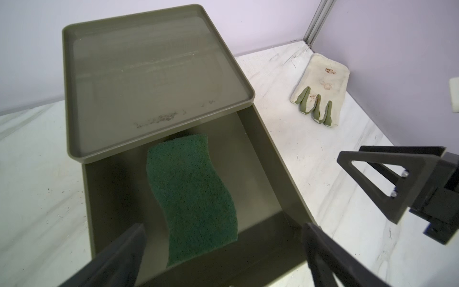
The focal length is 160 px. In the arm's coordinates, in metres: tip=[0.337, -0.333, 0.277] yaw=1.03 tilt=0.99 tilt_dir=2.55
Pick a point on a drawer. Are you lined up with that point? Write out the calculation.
Drawer: pixel (275, 164)
Going straight down, the gripper lands at: (219, 234)
Offset right in the image ≈ 0.065 m
Offset up in the image ≈ 0.070 m
Image right, in the arm's axes = (cos(yaw), sin(yaw)) = (cos(1.03), sin(1.03)) = (0.515, 0.857)
Image up, in the arm's axes = (-sin(yaw), cos(yaw)) = (-0.857, 0.515)
Move = offset right × image right + offset up × image up = 0.065 × (0.515, 0.857) + 0.070 × (-0.857, 0.515) = (-0.027, 0.092) m
Goal = tip + move = (0.337, -0.333) + (-0.027, 0.092) = (0.310, -0.241) m
Length of the move = √((-0.027)² + 0.092²) = 0.096 m
Lined up (within 0.02 m)? 0.096 ≥ 0.02, so no
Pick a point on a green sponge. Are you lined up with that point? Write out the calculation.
Green sponge: pixel (191, 188)
Going straight down, the gripper lands at: (219, 234)
Offset right in the image ≈ -0.030 m
Offset up in the image ≈ 0.039 m
Image right, in the arm's axes = (cos(yaw), sin(yaw)) = (cos(1.03), sin(1.03)) = (0.515, 0.857)
Image up, in the arm's axes = (-sin(yaw), cos(yaw)) = (-0.857, 0.515)
Move = offset right × image right + offset up × image up = -0.030 × (0.515, 0.857) + 0.039 × (-0.857, 0.515) = (-0.049, -0.006) m
Goal = tip + move = (0.337, -0.333) + (-0.049, -0.006) = (0.288, -0.339) m
Length of the move = √((-0.049)² + (-0.006)²) = 0.049 m
Lined up (within 0.02 m)? 0.049 ≥ 0.02, so no
